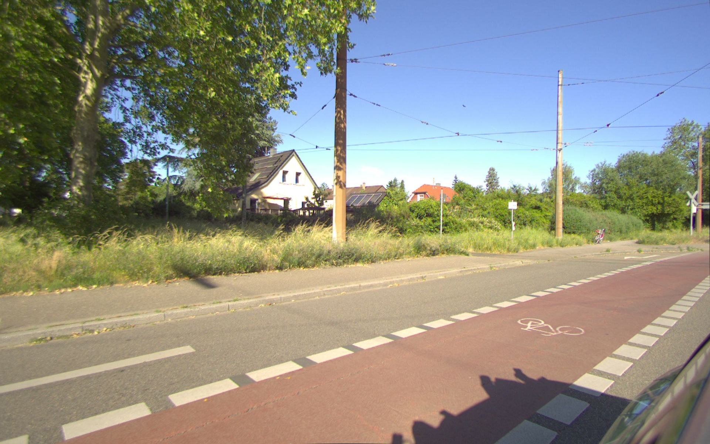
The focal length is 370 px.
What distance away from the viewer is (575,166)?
63.9 metres

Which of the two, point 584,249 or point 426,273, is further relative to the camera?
point 584,249

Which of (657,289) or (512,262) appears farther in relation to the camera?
(512,262)

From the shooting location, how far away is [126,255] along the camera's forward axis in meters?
7.44

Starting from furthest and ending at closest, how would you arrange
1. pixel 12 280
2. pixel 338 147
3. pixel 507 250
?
1. pixel 507 250
2. pixel 338 147
3. pixel 12 280

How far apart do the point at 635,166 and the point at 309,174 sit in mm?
40560

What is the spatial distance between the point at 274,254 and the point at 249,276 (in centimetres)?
140

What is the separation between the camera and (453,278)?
952cm

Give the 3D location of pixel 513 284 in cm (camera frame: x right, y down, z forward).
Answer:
(389, 153, 874)

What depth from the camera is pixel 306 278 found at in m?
8.53

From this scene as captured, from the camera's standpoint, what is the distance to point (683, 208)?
137ft

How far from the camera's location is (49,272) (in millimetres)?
6849

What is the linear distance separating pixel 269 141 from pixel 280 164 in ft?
32.8

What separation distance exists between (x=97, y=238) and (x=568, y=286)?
1148 cm

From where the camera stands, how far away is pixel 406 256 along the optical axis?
12.7 m

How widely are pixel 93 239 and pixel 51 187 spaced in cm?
148

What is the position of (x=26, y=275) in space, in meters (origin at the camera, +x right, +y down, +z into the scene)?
(-5.82, 1.00, 6.60)

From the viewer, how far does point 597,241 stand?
2420 cm

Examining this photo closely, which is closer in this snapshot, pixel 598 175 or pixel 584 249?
pixel 584 249

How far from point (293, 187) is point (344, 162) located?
27.6 meters

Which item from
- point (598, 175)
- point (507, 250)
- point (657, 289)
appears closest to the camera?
point (657, 289)

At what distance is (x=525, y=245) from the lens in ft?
61.5

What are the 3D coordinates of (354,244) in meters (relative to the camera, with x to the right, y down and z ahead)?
(0.12, 0.77, 11.18)
